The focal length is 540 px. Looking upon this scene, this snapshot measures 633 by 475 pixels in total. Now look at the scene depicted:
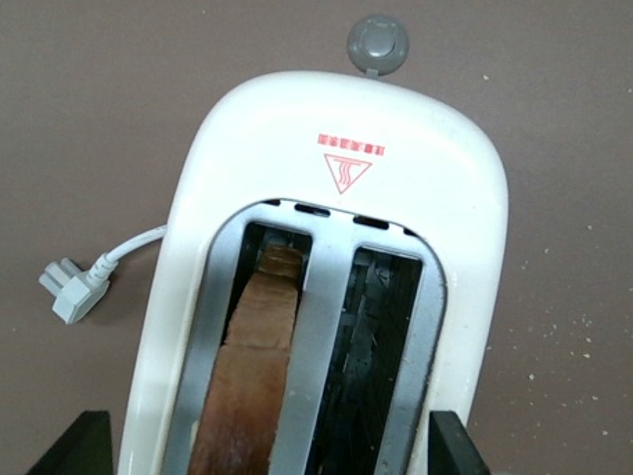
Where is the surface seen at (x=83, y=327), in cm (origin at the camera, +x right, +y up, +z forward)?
(-15.9, -6.1, 36.4)

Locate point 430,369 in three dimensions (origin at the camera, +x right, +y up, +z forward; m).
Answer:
(0.041, -0.048, 0.198)

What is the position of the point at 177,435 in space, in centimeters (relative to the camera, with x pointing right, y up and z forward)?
(-5.3, -7.5, 20.5)

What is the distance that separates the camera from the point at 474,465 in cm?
12.1

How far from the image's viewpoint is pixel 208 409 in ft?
0.424

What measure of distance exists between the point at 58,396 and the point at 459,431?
1.053ft

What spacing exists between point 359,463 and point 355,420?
0.053 ft

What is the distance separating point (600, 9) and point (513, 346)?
0.745ft

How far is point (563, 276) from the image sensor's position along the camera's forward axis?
1.170ft

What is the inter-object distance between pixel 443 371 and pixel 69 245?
10.71 inches

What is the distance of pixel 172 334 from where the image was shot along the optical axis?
199mm

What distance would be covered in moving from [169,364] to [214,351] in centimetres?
1.7

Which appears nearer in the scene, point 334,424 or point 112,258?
point 334,424

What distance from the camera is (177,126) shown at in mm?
353

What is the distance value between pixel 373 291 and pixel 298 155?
6.1 centimetres

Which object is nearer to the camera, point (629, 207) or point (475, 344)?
point (475, 344)

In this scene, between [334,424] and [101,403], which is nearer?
[334,424]

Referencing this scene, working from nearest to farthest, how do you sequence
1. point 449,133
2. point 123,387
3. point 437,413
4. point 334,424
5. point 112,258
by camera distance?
point 437,413 → point 449,133 → point 334,424 → point 112,258 → point 123,387

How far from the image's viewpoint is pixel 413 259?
19.9 cm

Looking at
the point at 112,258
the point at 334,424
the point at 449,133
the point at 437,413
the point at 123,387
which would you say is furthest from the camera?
the point at 123,387

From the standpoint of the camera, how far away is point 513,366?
362mm

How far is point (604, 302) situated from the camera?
0.357m

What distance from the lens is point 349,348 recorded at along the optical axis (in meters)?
0.217
